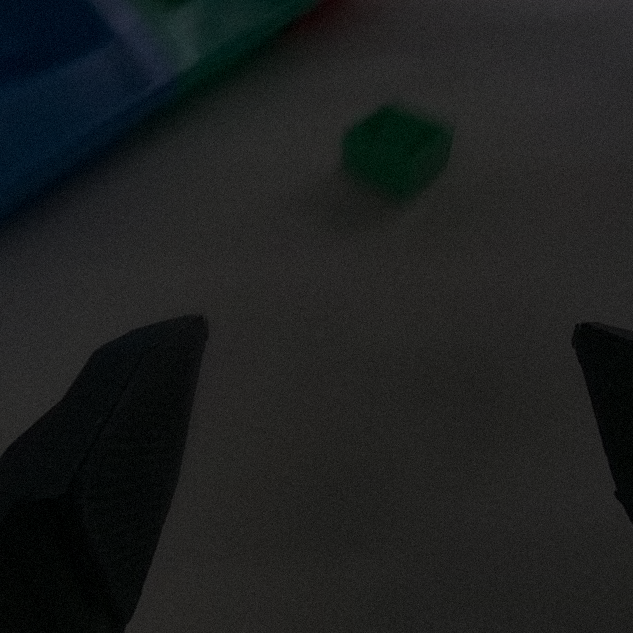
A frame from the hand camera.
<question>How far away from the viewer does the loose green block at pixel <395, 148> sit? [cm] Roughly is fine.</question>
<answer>~21 cm.</answer>
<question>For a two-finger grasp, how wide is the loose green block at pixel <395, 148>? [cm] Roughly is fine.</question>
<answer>~4 cm.</answer>
